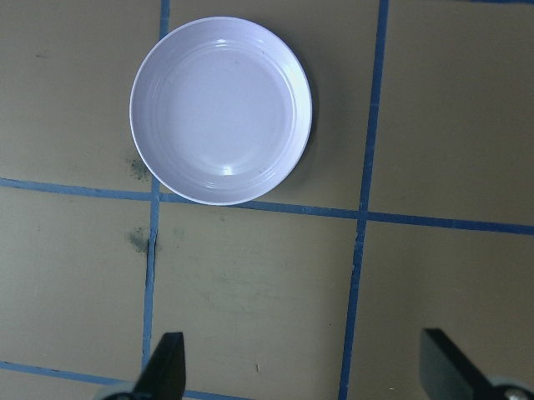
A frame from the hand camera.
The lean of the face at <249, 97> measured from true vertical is 90°.
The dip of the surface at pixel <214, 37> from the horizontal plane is 39°.
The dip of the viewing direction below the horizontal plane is 81°.
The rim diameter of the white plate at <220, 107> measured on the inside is 18.7 cm.
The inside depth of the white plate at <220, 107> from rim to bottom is 2.3 cm.
